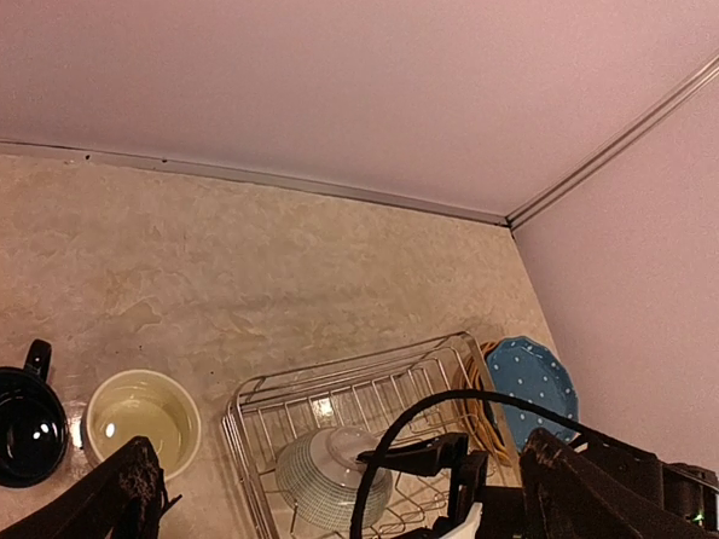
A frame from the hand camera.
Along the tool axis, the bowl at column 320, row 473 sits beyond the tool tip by 0.143 meters.
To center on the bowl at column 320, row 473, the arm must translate left.
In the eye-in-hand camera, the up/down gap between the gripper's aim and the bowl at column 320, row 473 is 0.217 meters down.
